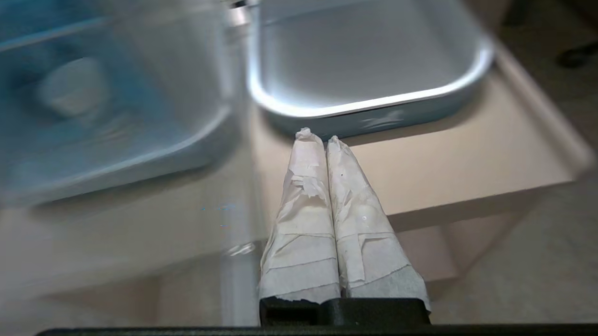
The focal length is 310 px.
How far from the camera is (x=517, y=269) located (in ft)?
3.809

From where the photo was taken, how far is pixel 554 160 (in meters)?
0.383

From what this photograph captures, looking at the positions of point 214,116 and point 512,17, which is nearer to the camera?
point 214,116

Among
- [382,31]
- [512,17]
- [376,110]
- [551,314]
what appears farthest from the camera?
[512,17]

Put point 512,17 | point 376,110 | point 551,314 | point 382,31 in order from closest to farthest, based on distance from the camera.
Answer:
point 376,110 → point 382,31 → point 551,314 → point 512,17

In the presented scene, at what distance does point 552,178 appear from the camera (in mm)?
373

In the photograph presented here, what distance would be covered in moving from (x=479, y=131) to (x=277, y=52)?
1.212 feet

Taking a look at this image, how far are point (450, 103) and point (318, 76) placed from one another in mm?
215

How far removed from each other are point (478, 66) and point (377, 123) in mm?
160

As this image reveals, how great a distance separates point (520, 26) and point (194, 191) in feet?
7.241

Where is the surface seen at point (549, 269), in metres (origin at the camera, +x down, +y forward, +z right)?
(0.382, 1.147, 0.940)

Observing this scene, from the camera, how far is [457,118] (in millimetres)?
445

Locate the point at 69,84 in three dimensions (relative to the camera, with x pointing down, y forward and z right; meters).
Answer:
(-0.109, 0.398, -0.299)

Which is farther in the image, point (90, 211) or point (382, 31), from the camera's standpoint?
point (382, 31)

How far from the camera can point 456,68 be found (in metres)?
0.472

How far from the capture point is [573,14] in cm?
178.0

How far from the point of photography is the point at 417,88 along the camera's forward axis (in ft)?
1.584

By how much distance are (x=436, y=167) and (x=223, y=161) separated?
0.300 m

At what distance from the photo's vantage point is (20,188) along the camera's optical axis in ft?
1.420

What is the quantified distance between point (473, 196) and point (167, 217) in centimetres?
40.1

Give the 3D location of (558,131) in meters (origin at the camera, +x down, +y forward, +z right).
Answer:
(-0.046, 0.384, 0.325)

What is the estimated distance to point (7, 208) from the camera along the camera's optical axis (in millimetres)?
484

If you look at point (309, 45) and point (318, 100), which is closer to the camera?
point (318, 100)
